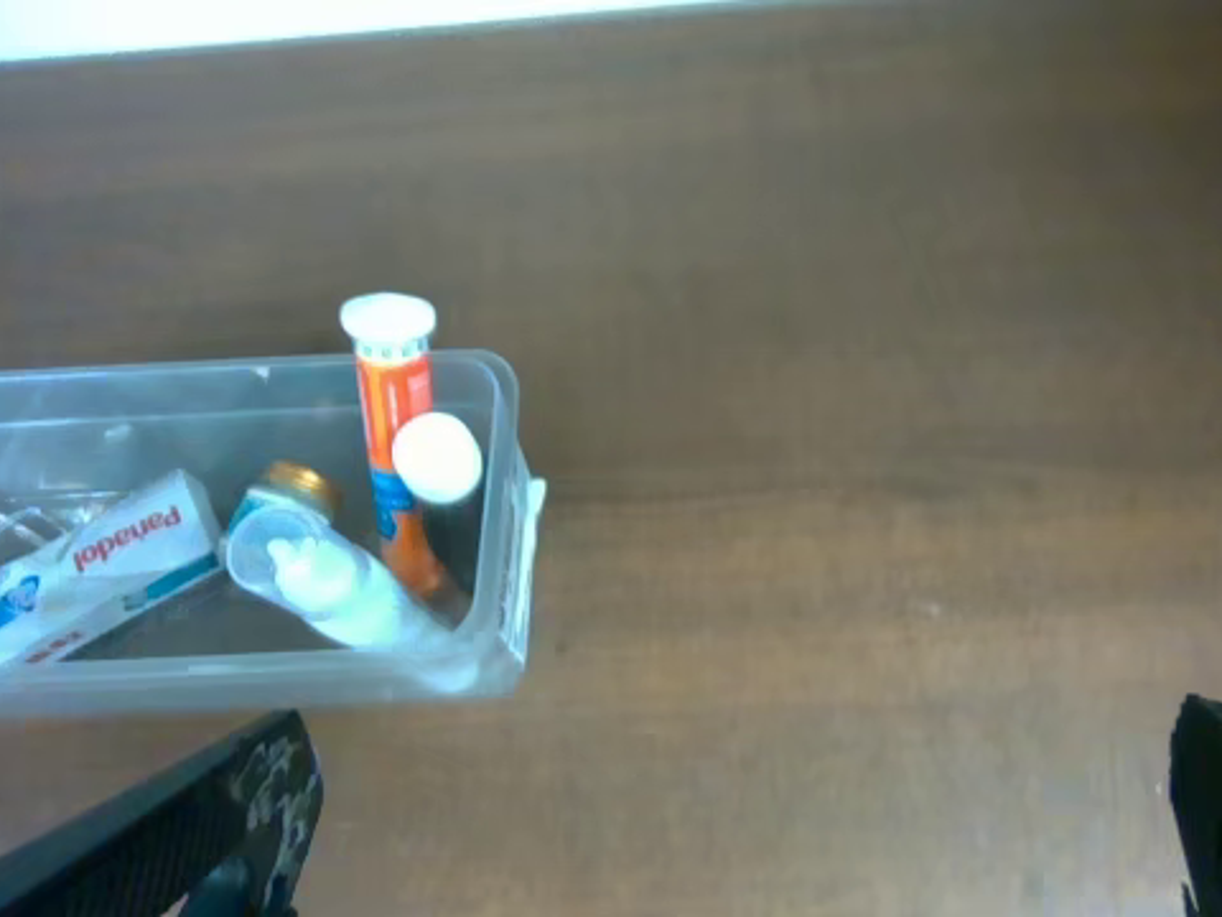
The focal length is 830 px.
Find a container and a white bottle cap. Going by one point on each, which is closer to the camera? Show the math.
Container: pixel (47, 441), depth ≈ 37.7 cm
White bottle cap: pixel (439, 459), depth ≈ 30.8 cm
Depths: 30.8 < 37.7
Closer to the camera: white bottle cap
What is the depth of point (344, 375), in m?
0.351
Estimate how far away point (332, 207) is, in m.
0.535
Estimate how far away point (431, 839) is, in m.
0.352
